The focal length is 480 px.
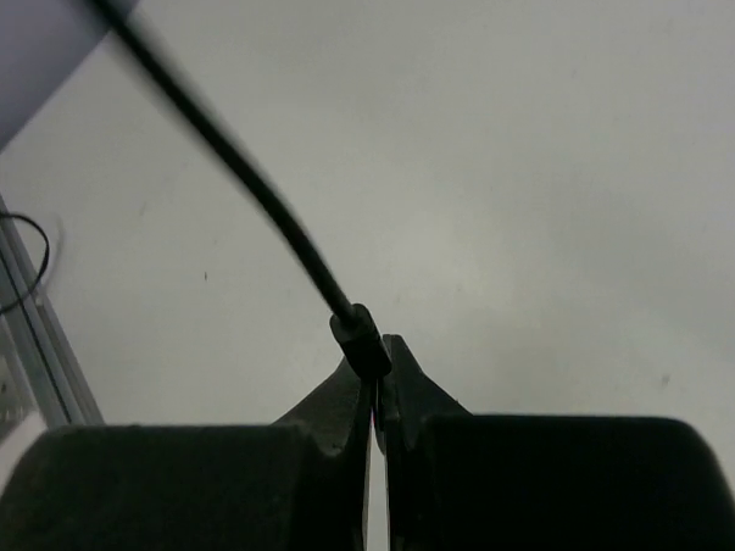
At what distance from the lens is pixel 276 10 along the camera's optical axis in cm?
43.4

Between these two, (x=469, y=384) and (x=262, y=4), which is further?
(x=262, y=4)

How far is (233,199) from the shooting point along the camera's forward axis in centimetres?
37.0

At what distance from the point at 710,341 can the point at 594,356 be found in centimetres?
5.0

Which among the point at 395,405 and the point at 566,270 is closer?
the point at 395,405

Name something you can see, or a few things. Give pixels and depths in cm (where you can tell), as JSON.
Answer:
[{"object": "cable", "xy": [230, 160]}, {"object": "pale tabletop", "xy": [558, 160], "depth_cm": 27.3}]

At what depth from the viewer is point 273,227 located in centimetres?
34.4

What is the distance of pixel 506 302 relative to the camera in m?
0.257

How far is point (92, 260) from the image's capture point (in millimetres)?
415

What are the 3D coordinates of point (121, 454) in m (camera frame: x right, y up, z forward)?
(-0.017, -0.013, 0.034)

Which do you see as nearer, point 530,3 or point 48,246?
point 530,3

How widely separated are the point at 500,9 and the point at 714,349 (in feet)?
0.848

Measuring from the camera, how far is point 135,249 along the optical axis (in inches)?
15.61

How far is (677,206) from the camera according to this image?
23.8 cm

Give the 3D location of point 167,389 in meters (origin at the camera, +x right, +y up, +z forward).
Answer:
(-0.137, -0.078, 0.332)

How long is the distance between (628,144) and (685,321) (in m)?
0.103

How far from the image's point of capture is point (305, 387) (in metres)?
0.290

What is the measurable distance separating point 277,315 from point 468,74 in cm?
20.6
